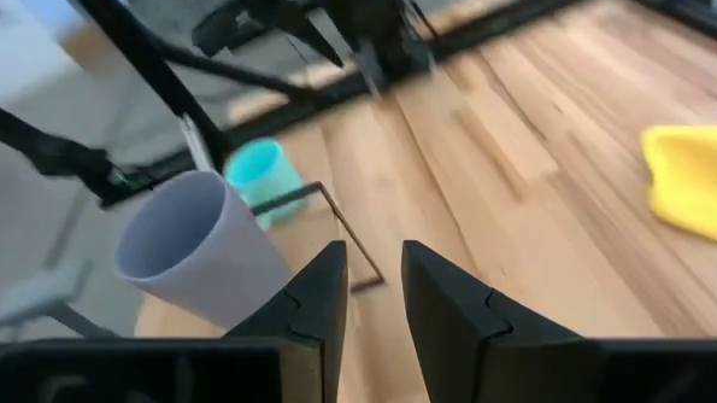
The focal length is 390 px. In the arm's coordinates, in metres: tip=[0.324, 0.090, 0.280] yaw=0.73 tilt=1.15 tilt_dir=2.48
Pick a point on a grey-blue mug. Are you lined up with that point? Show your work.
Grey-blue mug: pixel (195, 252)
Where the gripper would land, going straight down: below the picture
Error right in the picture ≈ -0.124 m
Error up in the picture ≈ 0.065 m
Picture right, in the arm's axes = (cos(yaw), sin(yaw)) = (cos(0.73), sin(0.73)) = (0.745, 0.667)
Picture up, in the arm's axes = (-sin(yaw), cos(yaw)) = (-0.667, 0.745)
Move = error right * picture right + error up * picture up = -0.124 * (0.745, 0.667) + 0.065 * (-0.667, 0.745) = (-0.136, -0.034) m
Goal = tip + move = (0.324, 0.090) + (-0.136, -0.034) = (0.188, 0.056) m
Distance to move = sqrt((-0.136)^2 + (-0.034)^2) = 0.140 m
Lined up (within 0.02 m)? 0.140 >= 0.02, so no
